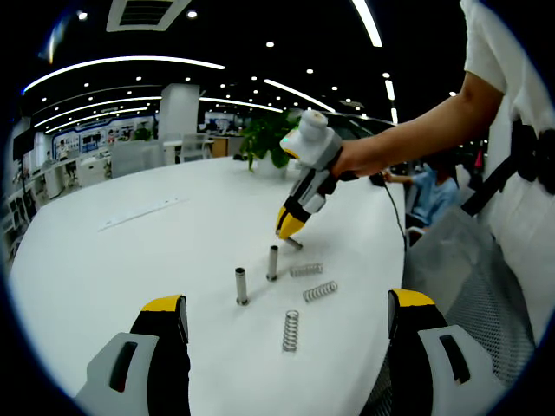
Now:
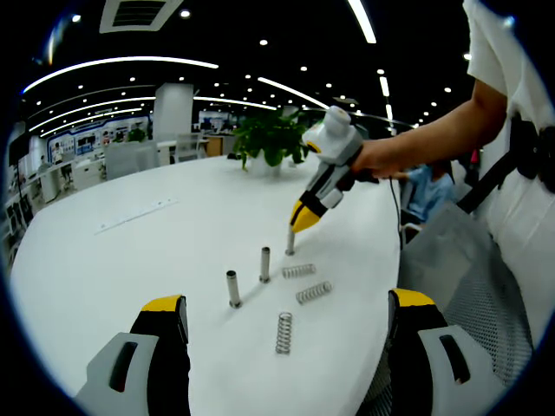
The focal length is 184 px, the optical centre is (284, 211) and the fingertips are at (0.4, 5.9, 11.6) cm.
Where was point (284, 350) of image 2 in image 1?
[291, 347]
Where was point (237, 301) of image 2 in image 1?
[244, 298]
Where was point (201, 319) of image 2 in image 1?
[207, 316]
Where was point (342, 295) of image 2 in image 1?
[348, 295]
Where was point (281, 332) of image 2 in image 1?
[288, 330]
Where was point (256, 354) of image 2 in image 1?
[262, 351]
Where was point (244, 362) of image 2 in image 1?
[251, 360]
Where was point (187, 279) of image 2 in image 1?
[191, 278]
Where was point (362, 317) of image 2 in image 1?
[367, 317]
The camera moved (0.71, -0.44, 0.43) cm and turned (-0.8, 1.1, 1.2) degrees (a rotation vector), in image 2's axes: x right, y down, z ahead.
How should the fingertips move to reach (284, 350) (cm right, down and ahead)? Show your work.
Same point in image 1: (291, 347)
Lens distortion: too large to triangulate
Depth by eye ≈ 16.3 cm
Right of the camera ≈ 0.0 cm
Down from the camera ≈ 15.5 cm
Offset = (right, down, depth) − fingertips = (0.0, 15.5, 16.3) − (0.4, 5.9, 11.6) = (-0.4, 9.6, 4.7) cm
Would closing now pinch that exact spot? no
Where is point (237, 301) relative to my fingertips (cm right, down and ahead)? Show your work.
Same point in image 1: (244, 298)
Lens distortion: too large to triangulate
Depth by eye ≈ 20.9 cm
Right of the camera ≈ -6.0 cm
Down from the camera ≈ 11.4 cm
Offset = (right, down, depth) − fingertips = (-6.0, 11.4, 20.9) − (0.4, 5.9, 11.6) = (-6.4, 5.5, 9.3) cm
Would closing now pinch that exact spot? no
